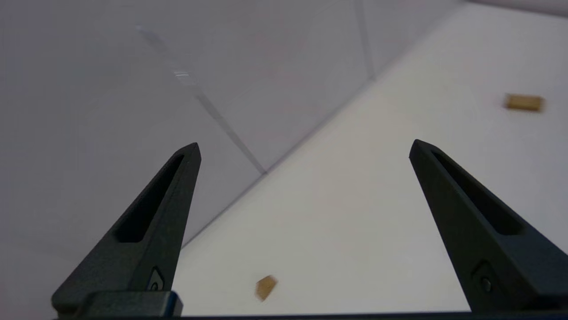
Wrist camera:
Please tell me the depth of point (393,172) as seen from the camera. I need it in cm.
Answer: 63.1
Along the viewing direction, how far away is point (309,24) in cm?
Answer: 58.8
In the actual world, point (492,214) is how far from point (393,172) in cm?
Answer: 57.4
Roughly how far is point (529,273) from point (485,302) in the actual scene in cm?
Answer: 1.9
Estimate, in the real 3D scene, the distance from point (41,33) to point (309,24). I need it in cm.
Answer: 44.2
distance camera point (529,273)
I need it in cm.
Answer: 6.2
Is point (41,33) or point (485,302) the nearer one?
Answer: point (485,302)
